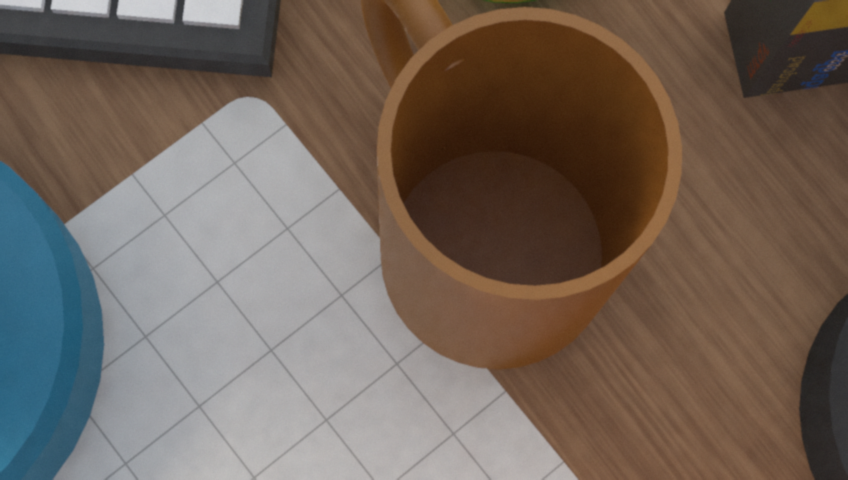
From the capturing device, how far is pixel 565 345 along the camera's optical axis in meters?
0.382

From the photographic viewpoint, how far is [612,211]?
367mm

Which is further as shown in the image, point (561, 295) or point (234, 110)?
point (234, 110)

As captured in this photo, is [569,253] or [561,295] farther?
[569,253]

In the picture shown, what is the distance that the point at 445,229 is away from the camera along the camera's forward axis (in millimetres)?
390

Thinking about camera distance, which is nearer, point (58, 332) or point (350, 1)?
point (58, 332)

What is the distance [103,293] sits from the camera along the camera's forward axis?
38.7cm

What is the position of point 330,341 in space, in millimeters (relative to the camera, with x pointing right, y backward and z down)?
(-27, -385, 29)

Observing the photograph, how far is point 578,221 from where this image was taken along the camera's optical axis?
39.1 cm

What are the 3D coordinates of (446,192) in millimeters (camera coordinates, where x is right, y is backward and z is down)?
(7, -393, -14)

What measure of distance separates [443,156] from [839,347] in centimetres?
12.0

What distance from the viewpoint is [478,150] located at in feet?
1.292

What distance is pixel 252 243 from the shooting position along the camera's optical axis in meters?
0.392

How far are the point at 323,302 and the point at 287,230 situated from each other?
0.024 m

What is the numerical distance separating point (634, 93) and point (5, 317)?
0.170 meters

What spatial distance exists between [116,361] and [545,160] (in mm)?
135

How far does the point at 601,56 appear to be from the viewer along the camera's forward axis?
1.011ft
